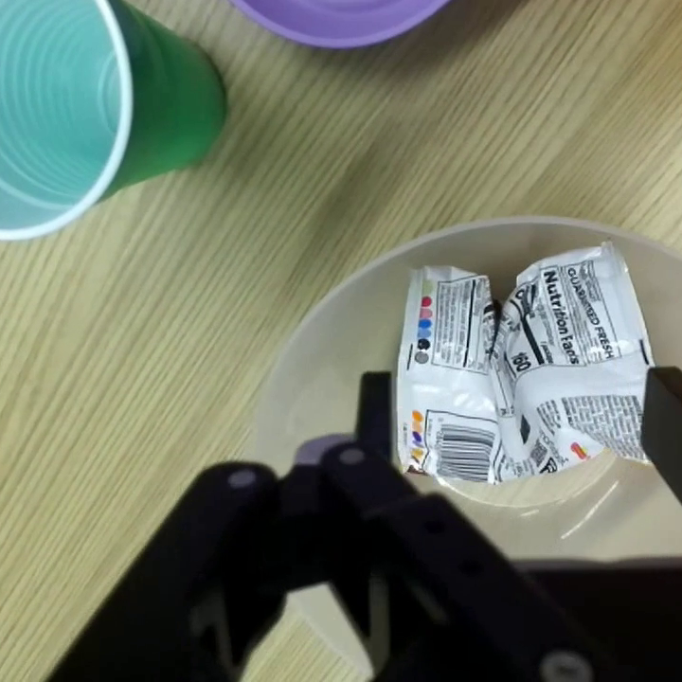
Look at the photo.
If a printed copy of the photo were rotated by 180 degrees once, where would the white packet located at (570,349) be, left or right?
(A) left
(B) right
(A) left
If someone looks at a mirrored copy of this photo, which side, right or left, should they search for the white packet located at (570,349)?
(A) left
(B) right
(A) left
